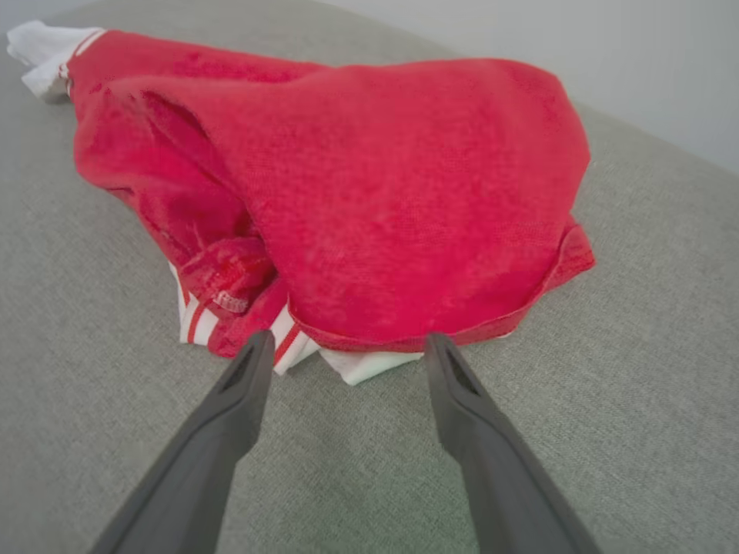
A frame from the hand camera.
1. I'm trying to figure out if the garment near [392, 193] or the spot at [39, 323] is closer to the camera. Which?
The garment near [392, 193]
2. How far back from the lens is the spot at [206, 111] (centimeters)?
Approximately 13.0 centimeters
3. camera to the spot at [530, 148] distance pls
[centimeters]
Approximately 16.5 centimeters
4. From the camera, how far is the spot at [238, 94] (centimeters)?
Approximately 13.8 centimeters
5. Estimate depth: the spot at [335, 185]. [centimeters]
Approximately 14.0 centimeters
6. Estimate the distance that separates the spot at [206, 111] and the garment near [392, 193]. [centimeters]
Approximately 7.3 centimeters
